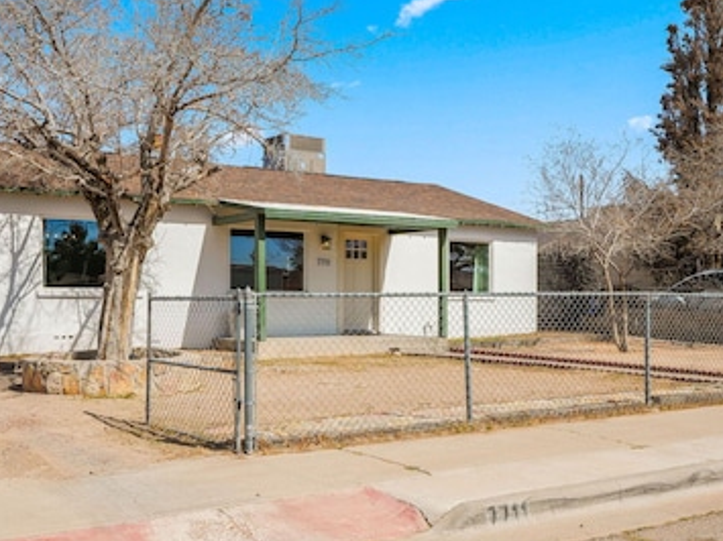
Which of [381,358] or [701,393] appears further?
[381,358]

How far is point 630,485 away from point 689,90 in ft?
98.3

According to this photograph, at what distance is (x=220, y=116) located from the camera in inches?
487

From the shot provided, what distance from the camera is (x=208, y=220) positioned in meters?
18.9

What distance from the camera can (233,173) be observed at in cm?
2260

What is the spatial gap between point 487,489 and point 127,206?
514 inches

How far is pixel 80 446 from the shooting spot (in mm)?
8055

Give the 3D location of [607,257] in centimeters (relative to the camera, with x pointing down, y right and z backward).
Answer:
(-28, 546, -1973)

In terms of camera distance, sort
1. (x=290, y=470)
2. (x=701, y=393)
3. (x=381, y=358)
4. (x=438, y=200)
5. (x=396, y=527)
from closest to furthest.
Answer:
(x=396, y=527) < (x=290, y=470) < (x=701, y=393) < (x=381, y=358) < (x=438, y=200)

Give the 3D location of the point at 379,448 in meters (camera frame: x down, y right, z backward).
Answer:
(1.64, 0.17, -8.01)

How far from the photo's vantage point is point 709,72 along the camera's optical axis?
109ft

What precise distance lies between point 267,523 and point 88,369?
6630mm

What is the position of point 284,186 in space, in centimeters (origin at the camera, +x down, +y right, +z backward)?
(-219, -202, -2294)

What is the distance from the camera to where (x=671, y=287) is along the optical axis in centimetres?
2939

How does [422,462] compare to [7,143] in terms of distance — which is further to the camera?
[7,143]

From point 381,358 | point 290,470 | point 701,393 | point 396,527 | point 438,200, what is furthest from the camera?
point 438,200

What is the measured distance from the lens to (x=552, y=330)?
25.4m

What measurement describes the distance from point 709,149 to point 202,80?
15027 millimetres

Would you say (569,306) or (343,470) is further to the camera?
(569,306)

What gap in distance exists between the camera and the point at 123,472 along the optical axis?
6.91 m

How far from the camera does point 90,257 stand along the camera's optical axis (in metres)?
17.5

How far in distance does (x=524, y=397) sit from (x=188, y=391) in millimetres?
4595

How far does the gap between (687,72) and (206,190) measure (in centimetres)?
2255
